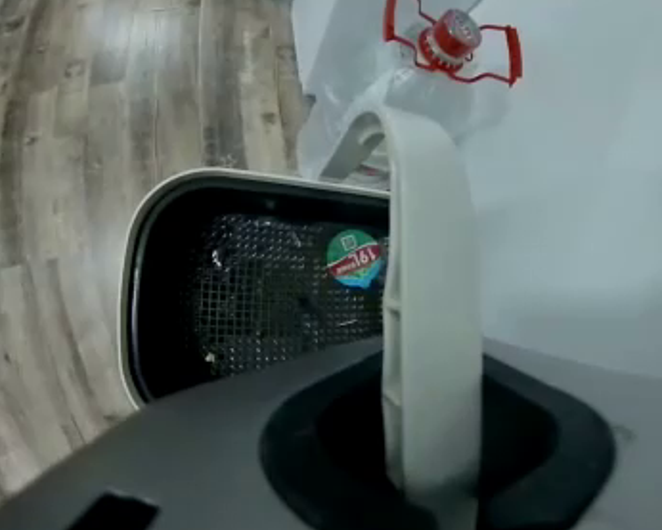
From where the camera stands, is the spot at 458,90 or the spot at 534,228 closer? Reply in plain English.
Of the spot at 458,90 and the spot at 534,228, the lower depth value goes to the spot at 458,90.

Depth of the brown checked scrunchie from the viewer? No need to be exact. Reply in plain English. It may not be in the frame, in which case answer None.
None

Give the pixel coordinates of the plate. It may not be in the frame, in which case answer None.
None

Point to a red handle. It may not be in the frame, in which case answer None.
450,46

